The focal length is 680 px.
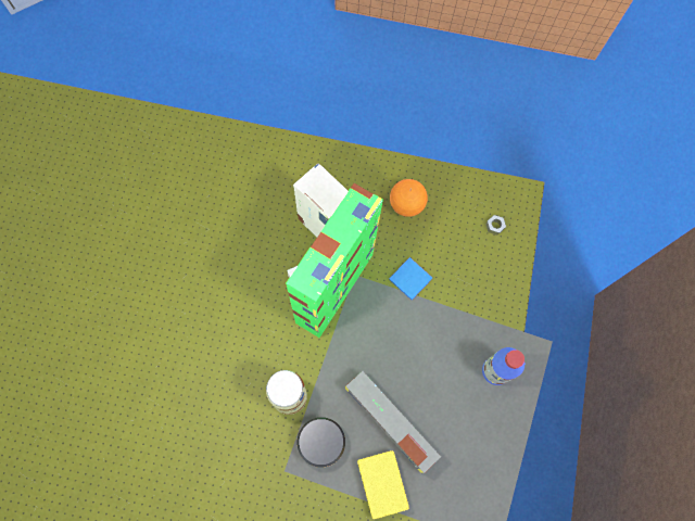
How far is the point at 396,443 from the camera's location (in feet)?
3.91

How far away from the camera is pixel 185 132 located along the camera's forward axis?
4.609 feet

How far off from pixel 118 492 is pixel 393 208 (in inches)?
28.26

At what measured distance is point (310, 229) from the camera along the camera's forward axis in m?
1.34

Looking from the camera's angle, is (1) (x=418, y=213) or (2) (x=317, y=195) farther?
(1) (x=418, y=213)

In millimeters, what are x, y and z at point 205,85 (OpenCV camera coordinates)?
(-457, -566, 2202)

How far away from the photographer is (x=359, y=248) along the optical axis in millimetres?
1123

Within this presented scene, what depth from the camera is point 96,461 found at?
1207 millimetres

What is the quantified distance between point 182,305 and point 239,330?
0.391 feet

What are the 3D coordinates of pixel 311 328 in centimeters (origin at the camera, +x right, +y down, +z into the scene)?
(-6.6, 12.3, 123.9)

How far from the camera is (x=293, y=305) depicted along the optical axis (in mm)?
1141

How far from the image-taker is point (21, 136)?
139.4 cm

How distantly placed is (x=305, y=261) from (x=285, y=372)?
0.22 meters

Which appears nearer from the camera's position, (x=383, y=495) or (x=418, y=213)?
(x=383, y=495)

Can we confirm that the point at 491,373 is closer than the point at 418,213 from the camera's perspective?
Yes

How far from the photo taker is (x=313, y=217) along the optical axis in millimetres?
1253

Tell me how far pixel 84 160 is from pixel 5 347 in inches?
15.59

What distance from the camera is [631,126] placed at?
2.19m

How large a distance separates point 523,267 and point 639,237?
3.037ft

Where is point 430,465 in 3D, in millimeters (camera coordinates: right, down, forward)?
(143, 354, 1178)

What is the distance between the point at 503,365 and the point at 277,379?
1.253 feet
